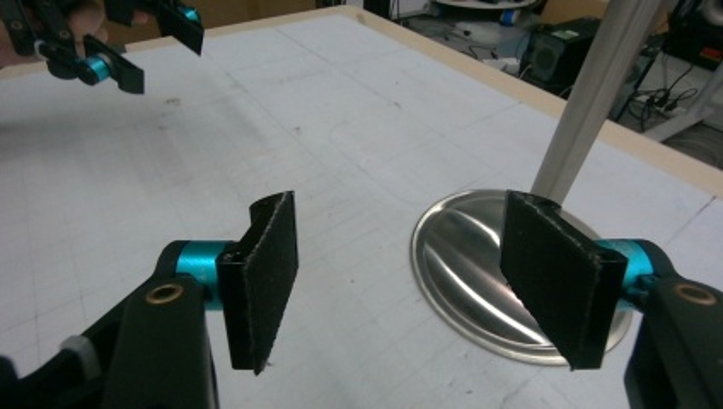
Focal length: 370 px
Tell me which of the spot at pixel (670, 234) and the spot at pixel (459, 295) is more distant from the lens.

The spot at pixel (670, 234).

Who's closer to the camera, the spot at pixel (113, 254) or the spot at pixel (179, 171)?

The spot at pixel (113, 254).

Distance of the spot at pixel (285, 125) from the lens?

Around 38.7 centimeters.

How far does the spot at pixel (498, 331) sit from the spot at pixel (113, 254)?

Around 26.2 centimeters.

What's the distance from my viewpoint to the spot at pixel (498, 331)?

Around 21.6 centimeters.

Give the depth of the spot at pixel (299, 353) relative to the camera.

Around 21.1 centimeters.

